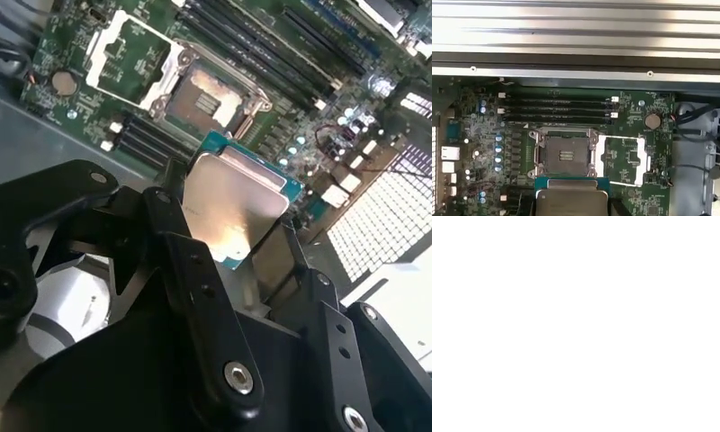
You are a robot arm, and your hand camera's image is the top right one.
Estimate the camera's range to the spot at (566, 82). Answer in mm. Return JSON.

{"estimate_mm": 317}

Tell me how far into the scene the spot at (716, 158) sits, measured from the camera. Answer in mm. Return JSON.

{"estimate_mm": 366}

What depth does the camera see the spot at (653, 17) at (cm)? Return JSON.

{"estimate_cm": 20.5}

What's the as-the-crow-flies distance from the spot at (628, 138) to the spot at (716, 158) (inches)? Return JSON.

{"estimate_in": 4.8}

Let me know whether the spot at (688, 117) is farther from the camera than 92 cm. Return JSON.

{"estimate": false}

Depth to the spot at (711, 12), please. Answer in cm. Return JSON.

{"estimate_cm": 20.7}

